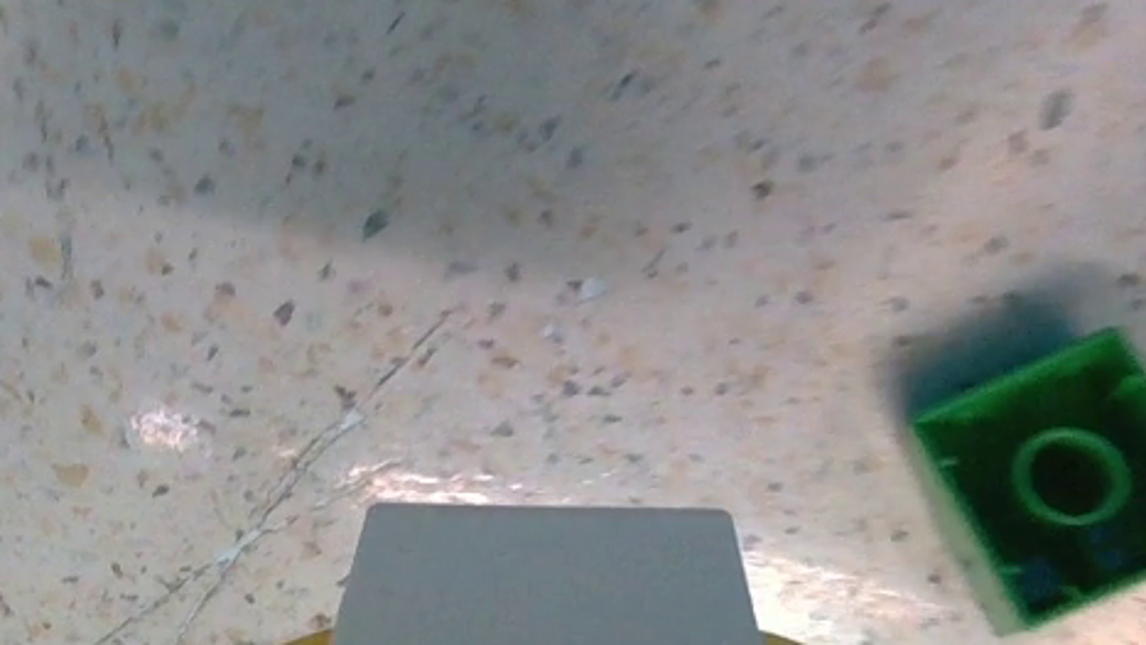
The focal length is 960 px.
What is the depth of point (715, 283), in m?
0.137
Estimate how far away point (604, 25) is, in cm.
12.4
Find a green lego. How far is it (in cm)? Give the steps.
Position in the image: (1076, 489)
Edge pixels: (1026, 367), (1124, 584)
Size in pixels = sqrt((1124 - 1026)^2 + (584 - 367)^2) = 238 px
Real size: about 3.0 cm
Distance = focal length * real size / size in pixels = 960 * 3.0 / 238 = 12.1 cm
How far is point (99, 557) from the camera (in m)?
0.150
